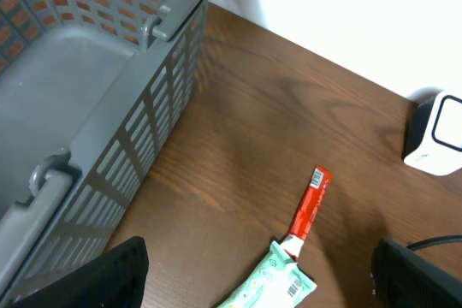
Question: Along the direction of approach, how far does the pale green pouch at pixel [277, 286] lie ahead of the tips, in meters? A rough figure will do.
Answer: 0.18 meters

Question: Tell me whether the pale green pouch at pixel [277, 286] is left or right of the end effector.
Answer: Right

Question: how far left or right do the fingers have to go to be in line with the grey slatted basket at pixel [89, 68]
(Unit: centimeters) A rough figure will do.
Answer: Left: 26 centimeters

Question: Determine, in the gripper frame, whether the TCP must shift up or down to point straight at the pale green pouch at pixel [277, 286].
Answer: Down

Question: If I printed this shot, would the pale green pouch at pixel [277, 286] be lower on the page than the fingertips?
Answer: Yes

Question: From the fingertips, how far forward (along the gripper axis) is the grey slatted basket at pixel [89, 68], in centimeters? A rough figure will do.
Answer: 36 centimeters

